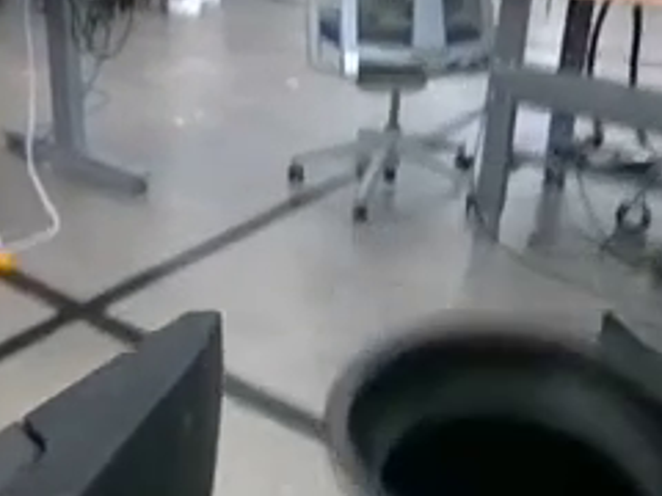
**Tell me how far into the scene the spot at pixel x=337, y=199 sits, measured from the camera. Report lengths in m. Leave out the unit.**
2.95

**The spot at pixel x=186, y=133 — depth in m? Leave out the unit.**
3.40

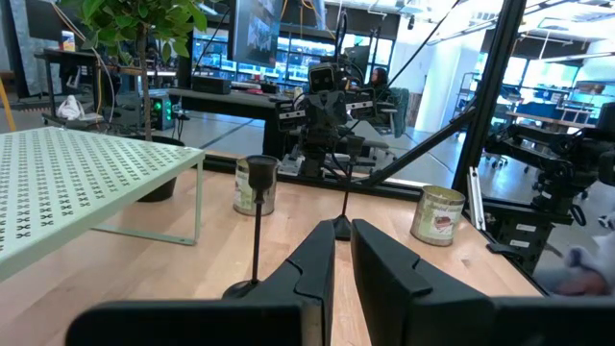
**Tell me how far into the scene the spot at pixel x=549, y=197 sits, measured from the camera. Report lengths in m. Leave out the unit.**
0.69

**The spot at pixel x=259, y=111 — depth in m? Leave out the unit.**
1.06

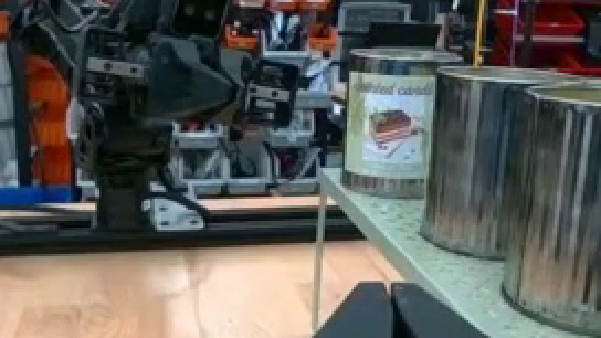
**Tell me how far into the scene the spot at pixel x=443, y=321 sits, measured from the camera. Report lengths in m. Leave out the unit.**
0.09

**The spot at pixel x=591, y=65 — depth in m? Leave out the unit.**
5.01

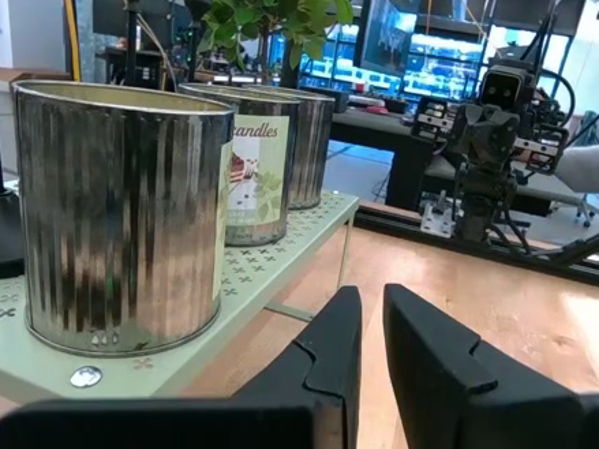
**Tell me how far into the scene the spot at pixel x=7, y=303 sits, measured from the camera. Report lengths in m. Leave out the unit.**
0.19

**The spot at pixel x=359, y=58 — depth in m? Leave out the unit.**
0.96

